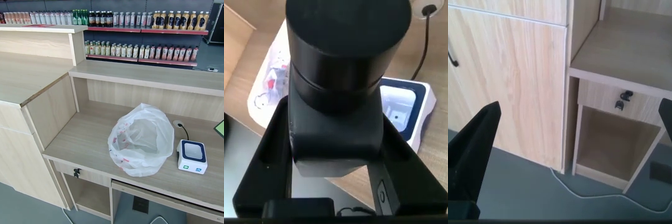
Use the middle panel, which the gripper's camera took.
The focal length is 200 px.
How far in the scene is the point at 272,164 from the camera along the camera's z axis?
0.080m

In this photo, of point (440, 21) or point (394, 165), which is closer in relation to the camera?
point (394, 165)

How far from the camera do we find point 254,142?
4.946 ft

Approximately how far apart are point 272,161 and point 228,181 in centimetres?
175.9

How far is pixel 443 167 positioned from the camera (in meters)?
0.336

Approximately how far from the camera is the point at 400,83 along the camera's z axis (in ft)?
1.101

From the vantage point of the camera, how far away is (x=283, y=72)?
511 millimetres

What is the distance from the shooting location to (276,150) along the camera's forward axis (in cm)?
8.7

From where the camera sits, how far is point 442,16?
0.410 meters

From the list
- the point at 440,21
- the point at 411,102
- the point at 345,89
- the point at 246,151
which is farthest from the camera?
the point at 246,151

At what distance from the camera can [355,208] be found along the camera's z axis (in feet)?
3.348

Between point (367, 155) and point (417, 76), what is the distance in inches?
13.97

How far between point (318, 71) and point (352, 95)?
1.5 cm

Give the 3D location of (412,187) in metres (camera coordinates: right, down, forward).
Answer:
(0.027, 0.027, 0.077)

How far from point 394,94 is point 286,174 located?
0.282 metres

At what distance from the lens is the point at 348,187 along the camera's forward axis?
389 mm

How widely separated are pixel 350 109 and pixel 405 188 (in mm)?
34

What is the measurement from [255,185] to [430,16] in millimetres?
462

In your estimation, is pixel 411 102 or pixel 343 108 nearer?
pixel 343 108

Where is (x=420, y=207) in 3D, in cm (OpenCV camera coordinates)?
(2.8, 3.2, 7.2)

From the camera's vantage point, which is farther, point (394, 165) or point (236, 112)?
point (236, 112)

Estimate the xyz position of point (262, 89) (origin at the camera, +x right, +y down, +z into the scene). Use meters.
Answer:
(-0.187, -0.058, 0.500)

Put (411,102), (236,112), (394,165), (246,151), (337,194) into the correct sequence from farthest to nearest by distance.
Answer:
(246,151) > (337,194) > (236,112) > (411,102) > (394,165)
